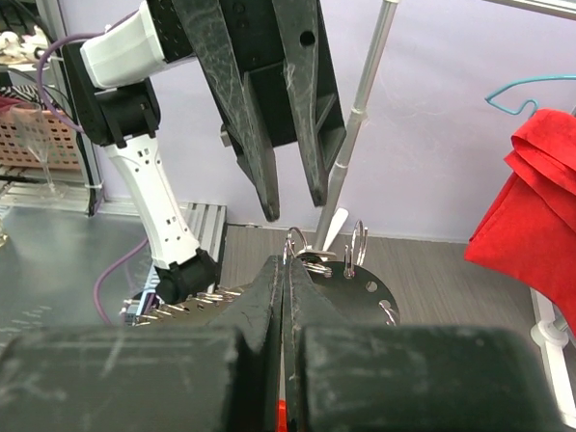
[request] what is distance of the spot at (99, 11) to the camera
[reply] 0.640m
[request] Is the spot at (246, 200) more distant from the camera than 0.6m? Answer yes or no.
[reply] yes
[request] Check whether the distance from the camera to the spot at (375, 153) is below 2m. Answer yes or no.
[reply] yes
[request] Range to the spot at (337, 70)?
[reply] 0.706m
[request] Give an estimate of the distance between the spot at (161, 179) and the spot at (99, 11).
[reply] 0.341m
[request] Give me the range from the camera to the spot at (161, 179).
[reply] 0.543m
